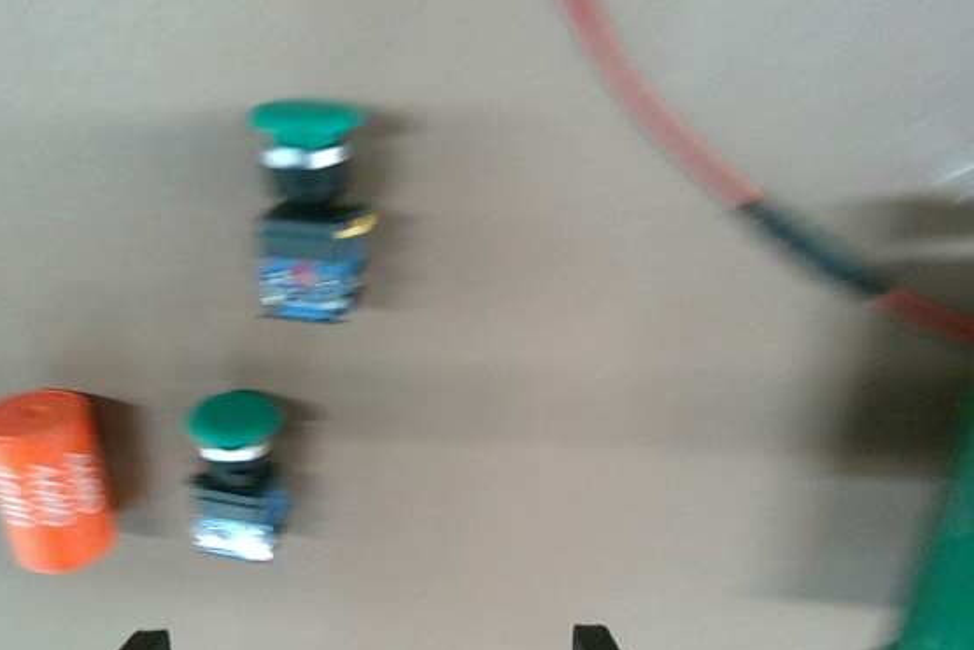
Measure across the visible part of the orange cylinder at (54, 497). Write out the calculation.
Real span ≈ 9.1 cm
Edge pixels: (25, 393), (75, 568)
Apparent span = √((75 − 25)² + (568 − 393)²) = 182 px
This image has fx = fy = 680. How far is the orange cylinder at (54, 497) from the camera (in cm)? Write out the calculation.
Depth = focal length × real span ÷ apparent span = 680 × 9.1 ÷ 182 = 34.0 cm
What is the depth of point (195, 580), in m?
0.379
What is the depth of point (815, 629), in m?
0.324
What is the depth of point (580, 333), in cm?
27.6
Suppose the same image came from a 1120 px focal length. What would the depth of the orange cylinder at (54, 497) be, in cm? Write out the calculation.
Depth = focal length × real span ÷ apparent span = 1120 × 9.1 ÷ 182 = 56.0 cm
